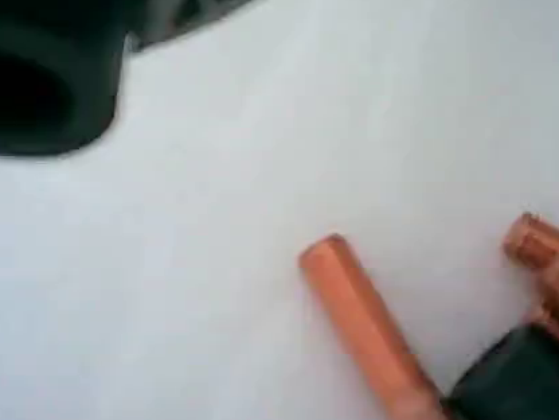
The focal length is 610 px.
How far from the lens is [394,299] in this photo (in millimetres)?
236

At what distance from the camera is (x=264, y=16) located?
0.719ft

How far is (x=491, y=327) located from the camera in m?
0.24

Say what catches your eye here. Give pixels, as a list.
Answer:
- black sleeve [0,55]
- single bolt [382,361]

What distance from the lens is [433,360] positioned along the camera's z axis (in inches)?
9.42
